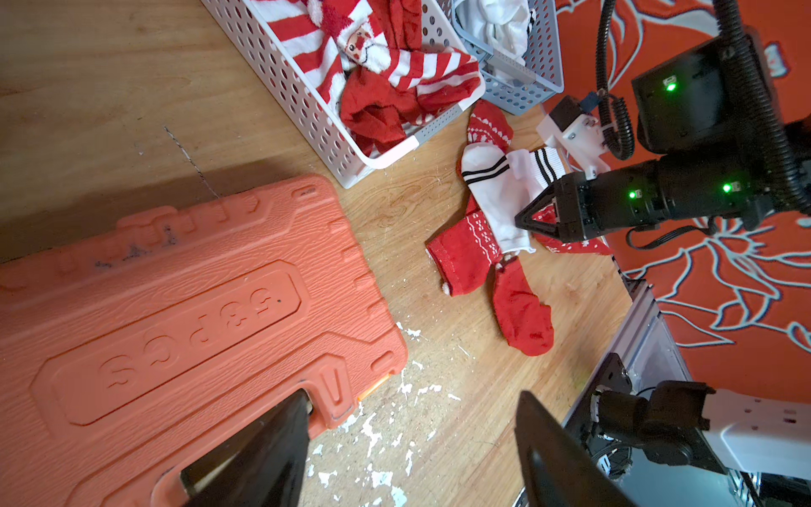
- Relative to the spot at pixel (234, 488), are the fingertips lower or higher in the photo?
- Higher.
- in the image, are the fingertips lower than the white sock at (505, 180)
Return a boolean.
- True.
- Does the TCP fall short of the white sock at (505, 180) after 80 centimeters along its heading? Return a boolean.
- False
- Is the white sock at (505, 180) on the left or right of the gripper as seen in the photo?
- Right.
